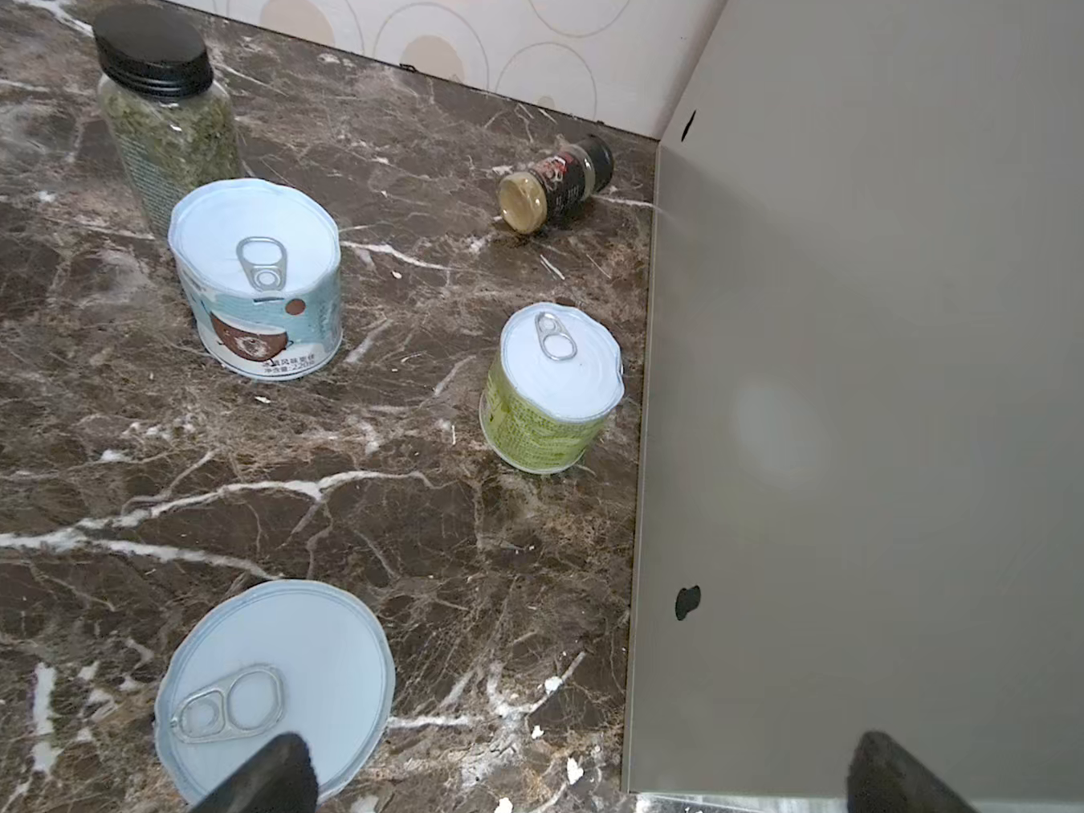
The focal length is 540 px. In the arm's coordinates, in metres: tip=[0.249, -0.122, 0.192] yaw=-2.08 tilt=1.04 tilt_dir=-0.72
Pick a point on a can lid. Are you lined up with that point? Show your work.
Can lid: pixel (282, 663)
Spot straight below the gripper: (432, 794)
Offset right in the image ≈ -0.065 m
Offset up in the image ≈ 0.037 m
Image right, in the arm's axes = (cos(yaw), sin(yaw)) = (cos(-2.08), sin(-2.08)) = (-0.487, -0.873)
Image up, in the arm's axes = (-sin(yaw), cos(yaw)) = (0.873, -0.487)
Move = offset right * image right + offset up * image up = -0.065 * (-0.487, -0.873) + 0.037 * (0.873, -0.487) = (0.064, 0.039) m
New position = tip + move = (0.249, -0.122) + (0.064, 0.039) = (0.313, -0.083) m
Distance to move = sqrt(0.064^2 + 0.039^2) = 0.075 m
Lined up (within 0.02 m)? 0.075 >= 0.02, so no
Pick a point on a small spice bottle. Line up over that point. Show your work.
Small spice bottle: pixel (164, 104)
Spot straight below the gripper: (432, 794)
Offset right in the image ≈ -0.167 m
Offset up in the image ≈ 0.256 m
Image right, in the arm's axes = (cos(yaw), sin(yaw)) = (cos(-2.08), sin(-2.08)) = (-0.487, -0.873)
Image up, in the arm's axes = (-sin(yaw), cos(yaw)) = (0.873, -0.487)
Move = offset right * image right + offset up * image up = -0.167 * (-0.487, -0.873) + 0.256 * (0.873, -0.487) = (0.305, 0.021) m
New position = tip + move = (0.249, -0.122) + (0.305, 0.021) = (0.554, -0.101) m
Distance to move = sqrt(0.305^2 + 0.021^2) = 0.306 m
Lined up already (within 0.02 m)? 0.306 >= 0.02, so no
